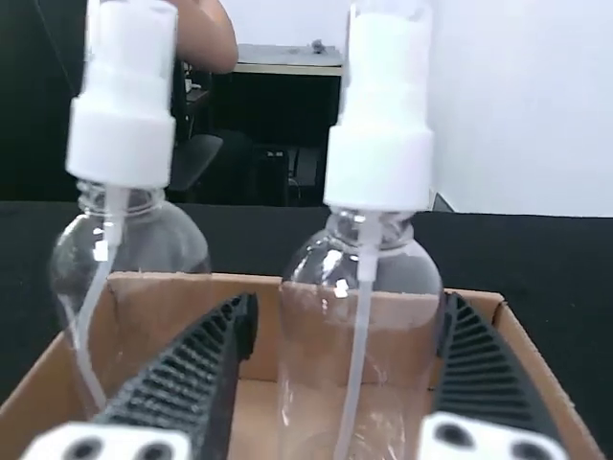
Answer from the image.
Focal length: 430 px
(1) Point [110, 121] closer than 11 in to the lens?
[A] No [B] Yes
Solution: B
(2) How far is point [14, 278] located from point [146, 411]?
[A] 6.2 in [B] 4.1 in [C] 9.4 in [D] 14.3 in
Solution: C
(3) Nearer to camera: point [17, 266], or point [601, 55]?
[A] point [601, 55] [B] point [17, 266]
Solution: B
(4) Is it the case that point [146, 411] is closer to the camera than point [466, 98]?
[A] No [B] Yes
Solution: B
